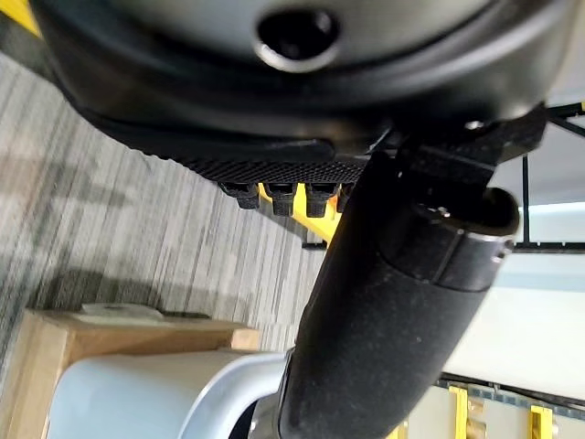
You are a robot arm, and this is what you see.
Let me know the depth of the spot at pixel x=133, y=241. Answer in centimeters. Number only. 56.3
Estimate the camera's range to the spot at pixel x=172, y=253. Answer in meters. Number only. 0.639
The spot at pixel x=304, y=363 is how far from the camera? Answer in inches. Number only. 3.1
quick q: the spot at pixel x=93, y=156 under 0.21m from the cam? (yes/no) no
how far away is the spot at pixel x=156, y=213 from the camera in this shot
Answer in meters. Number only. 0.605
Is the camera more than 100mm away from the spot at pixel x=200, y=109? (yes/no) no
